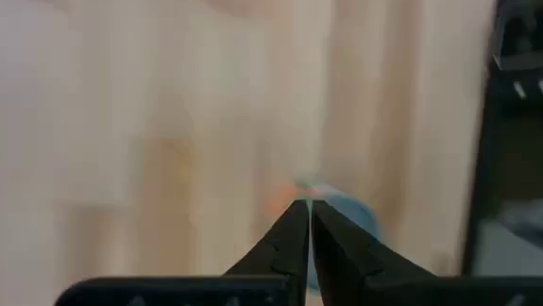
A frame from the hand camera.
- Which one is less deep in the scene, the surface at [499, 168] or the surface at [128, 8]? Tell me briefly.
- The surface at [128, 8] is closest.
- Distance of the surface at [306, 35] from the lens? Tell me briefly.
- It's roughly 9.2 in from the lens.
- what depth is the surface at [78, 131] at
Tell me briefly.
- I'd estimate 8.4 in.
